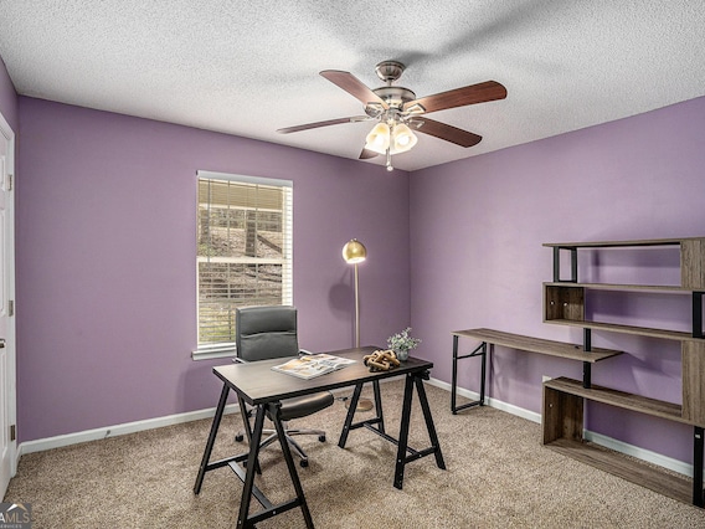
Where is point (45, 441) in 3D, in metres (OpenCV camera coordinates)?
(-2.25, 1.30, 2.98)

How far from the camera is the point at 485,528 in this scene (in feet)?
7.17

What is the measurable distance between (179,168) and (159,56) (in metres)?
1.31

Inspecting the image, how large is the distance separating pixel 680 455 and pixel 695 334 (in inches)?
38.7

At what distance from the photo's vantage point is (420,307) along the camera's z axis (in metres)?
4.99

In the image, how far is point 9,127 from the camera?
252 cm

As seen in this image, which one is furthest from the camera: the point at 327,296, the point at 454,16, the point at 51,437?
the point at 327,296

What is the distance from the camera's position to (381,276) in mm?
4862

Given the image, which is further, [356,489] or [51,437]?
[51,437]

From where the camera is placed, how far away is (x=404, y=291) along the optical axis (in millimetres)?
5063

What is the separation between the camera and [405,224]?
16.7 feet

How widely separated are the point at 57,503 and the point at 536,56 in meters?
3.74

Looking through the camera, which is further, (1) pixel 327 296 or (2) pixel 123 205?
(1) pixel 327 296

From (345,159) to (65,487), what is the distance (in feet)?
12.1

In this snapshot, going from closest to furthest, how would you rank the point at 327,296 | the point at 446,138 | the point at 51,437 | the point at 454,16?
1. the point at 454,16
2. the point at 446,138
3. the point at 51,437
4. the point at 327,296

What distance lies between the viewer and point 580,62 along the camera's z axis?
235 cm

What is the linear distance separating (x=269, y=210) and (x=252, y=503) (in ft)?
8.40

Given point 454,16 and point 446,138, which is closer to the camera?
point 454,16

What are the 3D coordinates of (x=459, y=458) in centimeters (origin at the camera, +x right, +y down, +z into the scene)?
(78, 141, 297)

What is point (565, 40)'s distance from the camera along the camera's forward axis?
2.12m

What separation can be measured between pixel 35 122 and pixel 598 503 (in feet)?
14.8

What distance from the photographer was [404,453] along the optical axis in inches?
103

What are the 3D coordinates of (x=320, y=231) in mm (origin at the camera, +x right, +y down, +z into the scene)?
(-338, -350, 4346)
